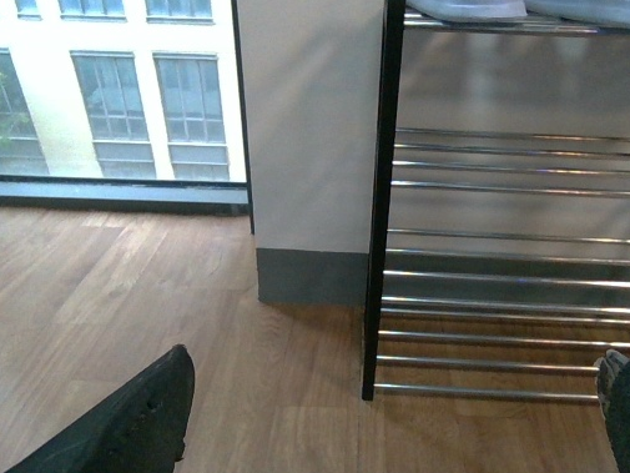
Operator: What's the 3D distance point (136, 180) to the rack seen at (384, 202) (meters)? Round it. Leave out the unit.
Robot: 1.02
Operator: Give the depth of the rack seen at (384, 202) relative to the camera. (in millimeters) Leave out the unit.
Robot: 577
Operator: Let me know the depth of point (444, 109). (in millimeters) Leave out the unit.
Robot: 716
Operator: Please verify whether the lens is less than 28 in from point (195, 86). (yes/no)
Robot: No
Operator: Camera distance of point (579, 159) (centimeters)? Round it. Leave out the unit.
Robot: 74
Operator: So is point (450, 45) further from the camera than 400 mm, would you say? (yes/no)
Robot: Yes
